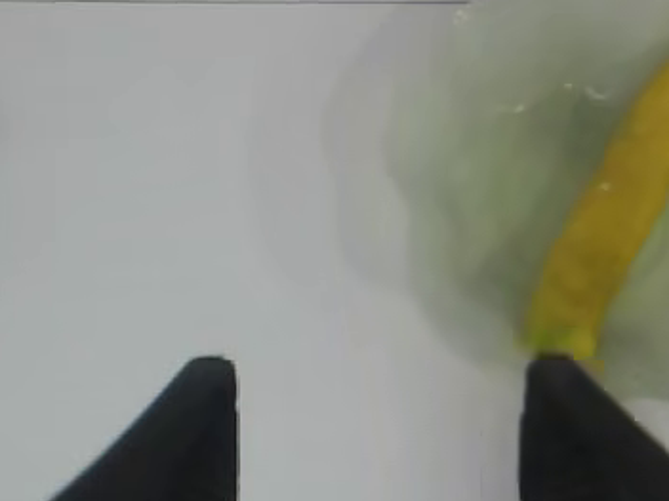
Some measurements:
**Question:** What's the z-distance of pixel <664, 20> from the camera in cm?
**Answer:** About 47.2 cm

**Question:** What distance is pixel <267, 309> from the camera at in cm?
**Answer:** About 46.1 cm

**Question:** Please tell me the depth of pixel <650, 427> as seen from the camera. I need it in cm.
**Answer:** About 45.4 cm

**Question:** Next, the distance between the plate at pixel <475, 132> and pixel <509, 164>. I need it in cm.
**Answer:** About 2.5 cm

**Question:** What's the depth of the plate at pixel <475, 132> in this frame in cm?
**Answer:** About 47.8 cm

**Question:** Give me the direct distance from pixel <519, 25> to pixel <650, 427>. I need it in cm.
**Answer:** About 20.7 cm

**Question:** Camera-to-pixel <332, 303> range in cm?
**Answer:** About 46.2 cm

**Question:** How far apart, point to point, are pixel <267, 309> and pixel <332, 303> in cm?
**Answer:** About 3.2 cm

